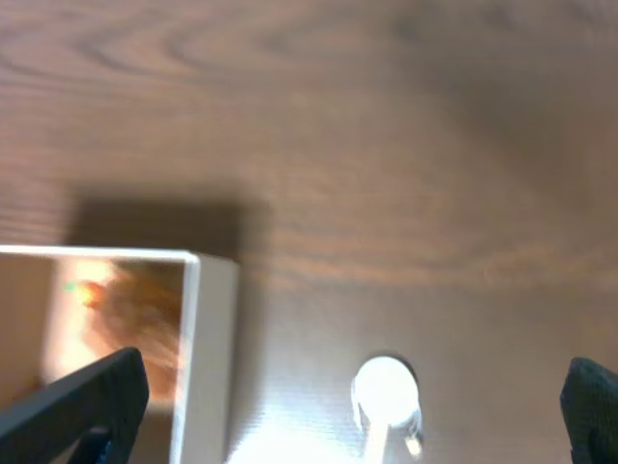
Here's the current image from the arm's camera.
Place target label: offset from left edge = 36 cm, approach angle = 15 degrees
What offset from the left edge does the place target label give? The label gives an offset of 36 cm from the left edge.
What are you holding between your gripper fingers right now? I don't appear to be holding anything, as the fingers are apart with nothing gripped between them.
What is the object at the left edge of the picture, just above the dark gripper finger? It is an open box with pale sides and something brownish-orange inside.
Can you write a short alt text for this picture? A blurry view from a robot's gripper of a brown wood-grain surface with an open box at the left and a small white round-topped object near the bottom.
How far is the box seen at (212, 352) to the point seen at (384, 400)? About 6.0 in.
